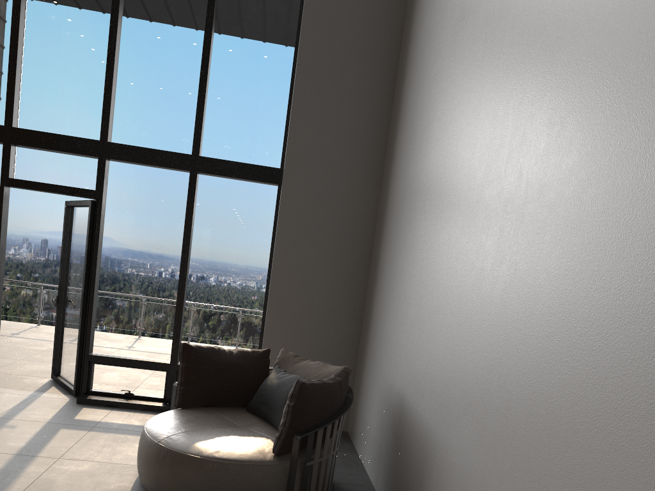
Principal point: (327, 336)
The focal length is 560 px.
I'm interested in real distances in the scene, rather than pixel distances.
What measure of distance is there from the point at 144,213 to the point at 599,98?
4.59 m

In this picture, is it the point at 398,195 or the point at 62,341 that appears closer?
the point at 398,195

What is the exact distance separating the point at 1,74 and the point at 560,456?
230 inches

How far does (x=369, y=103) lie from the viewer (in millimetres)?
5344

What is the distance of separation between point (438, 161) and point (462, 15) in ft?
2.88

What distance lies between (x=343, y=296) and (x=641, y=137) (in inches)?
159

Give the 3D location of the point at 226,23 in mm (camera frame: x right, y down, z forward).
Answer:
(-967, -3004, 5376)

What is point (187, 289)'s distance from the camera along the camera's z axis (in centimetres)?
564

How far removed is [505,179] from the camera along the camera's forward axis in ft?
8.17

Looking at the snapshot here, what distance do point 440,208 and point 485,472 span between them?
1.73 meters

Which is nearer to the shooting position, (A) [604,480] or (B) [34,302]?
(A) [604,480]

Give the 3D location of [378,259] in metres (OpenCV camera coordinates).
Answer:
(0.47, -0.71, 5.14)

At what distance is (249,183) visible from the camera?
5578 millimetres

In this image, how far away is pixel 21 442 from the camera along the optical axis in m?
4.22

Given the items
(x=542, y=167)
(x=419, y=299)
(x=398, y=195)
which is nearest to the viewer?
(x=542, y=167)

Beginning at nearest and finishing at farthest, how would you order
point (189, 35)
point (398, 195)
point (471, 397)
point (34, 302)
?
point (471, 397)
point (398, 195)
point (189, 35)
point (34, 302)

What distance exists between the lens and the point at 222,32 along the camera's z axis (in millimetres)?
5380

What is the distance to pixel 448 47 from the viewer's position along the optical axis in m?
3.66

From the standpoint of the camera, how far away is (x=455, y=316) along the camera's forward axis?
2.92 meters

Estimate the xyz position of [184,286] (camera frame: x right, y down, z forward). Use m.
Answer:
(-1.41, -0.49, 5.53)

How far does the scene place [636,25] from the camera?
65.4 inches

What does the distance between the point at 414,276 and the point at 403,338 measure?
44cm

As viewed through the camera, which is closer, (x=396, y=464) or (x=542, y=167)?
(x=542, y=167)
